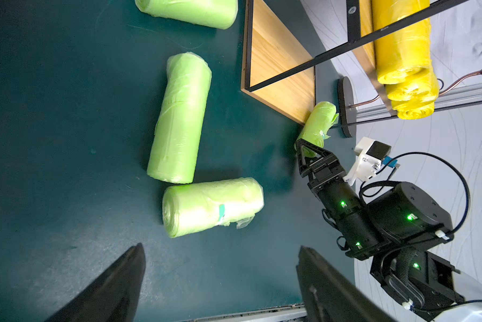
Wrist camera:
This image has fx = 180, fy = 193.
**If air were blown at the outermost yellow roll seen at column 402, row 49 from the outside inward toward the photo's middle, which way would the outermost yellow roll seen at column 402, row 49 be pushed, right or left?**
left

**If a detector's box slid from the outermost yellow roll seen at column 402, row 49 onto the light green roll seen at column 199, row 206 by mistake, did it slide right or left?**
left

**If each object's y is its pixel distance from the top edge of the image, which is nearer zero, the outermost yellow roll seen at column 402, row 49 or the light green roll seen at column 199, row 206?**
the outermost yellow roll

